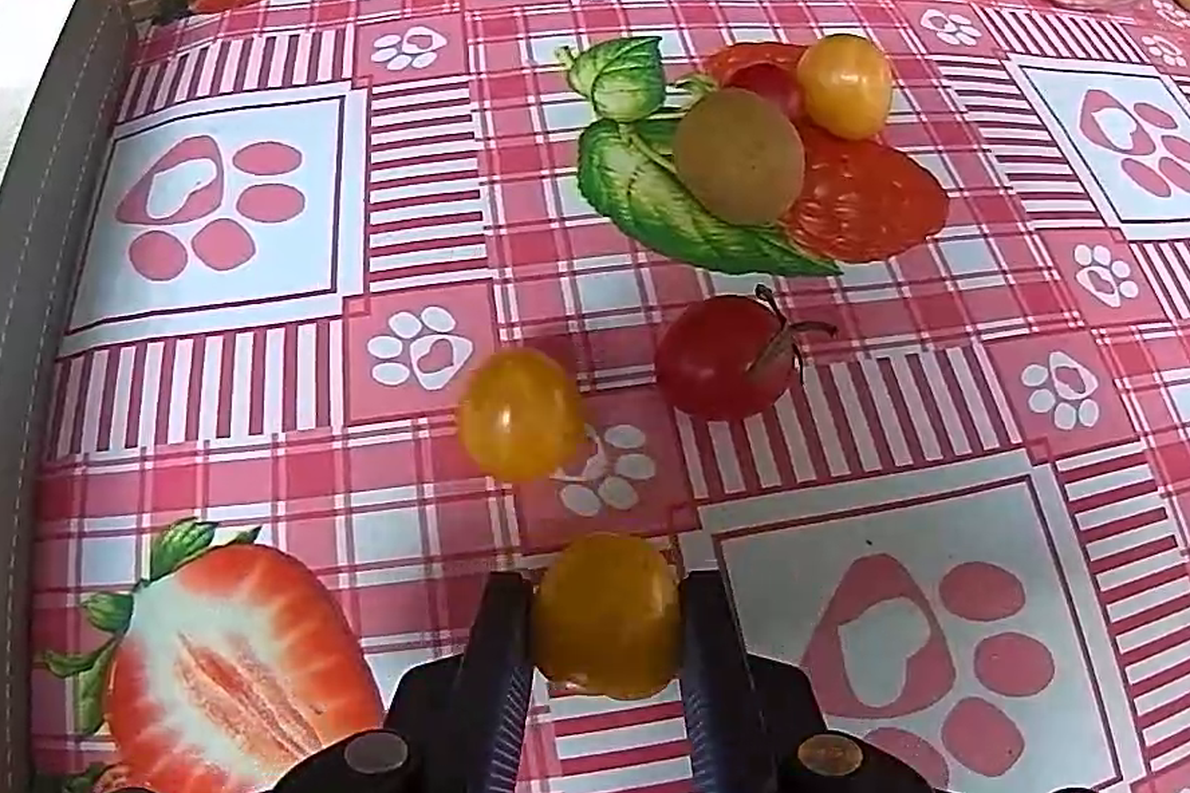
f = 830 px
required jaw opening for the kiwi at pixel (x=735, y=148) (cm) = 2.8
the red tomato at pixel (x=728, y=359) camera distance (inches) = 5.3
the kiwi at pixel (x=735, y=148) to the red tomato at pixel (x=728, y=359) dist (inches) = 1.8
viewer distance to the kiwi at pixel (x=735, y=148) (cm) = 15.4
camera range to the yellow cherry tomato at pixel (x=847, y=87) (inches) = 6.8
